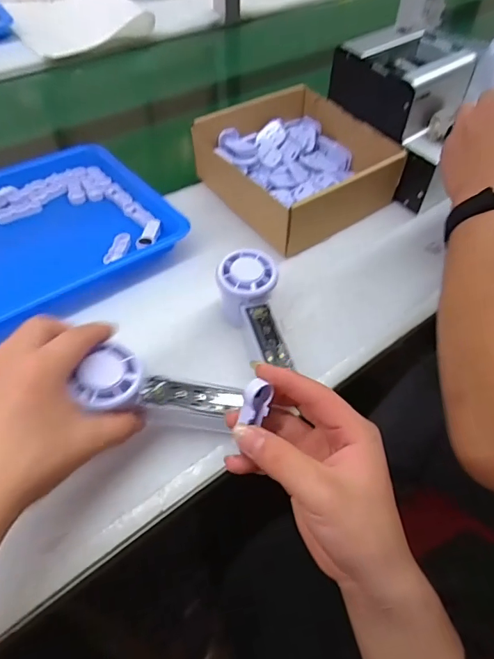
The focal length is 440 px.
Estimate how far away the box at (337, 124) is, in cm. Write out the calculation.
Endpoints: (231, 107), (356, 223)
True size ≈ 21.9 cm
Size in the image = sqrt((356 - 231)^2 + (223 - 107)^2) = 171 px
Distance = focal length * true size / size in the image = 440 * 21.9 / 171 = 56.4 cm
